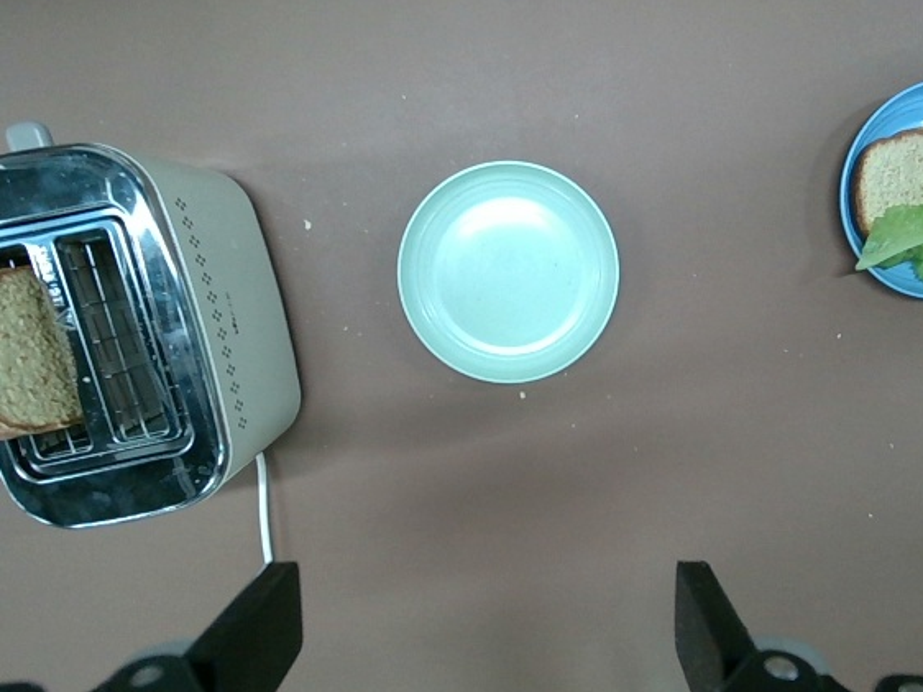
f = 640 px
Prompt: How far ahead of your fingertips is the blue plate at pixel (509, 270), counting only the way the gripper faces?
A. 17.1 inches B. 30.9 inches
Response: A

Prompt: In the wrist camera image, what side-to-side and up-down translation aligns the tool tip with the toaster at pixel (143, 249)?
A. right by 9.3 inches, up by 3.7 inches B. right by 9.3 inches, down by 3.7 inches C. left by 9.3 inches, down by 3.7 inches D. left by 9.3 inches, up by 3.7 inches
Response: D

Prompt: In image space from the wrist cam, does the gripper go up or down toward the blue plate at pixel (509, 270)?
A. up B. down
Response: A

